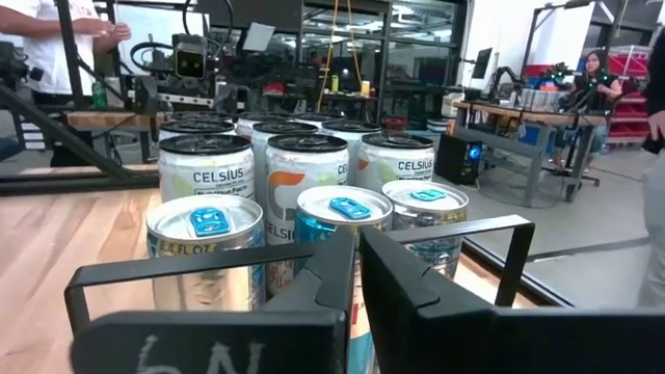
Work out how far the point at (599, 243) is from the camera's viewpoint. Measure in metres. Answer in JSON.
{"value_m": 2.344}
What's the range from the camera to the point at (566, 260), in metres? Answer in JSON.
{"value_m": 2.111}
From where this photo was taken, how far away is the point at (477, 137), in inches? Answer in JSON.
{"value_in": 135.6}
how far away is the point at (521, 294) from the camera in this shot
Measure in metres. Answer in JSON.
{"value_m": 0.391}
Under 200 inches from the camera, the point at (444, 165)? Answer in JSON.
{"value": true}
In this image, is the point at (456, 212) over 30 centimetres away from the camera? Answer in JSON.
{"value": false}
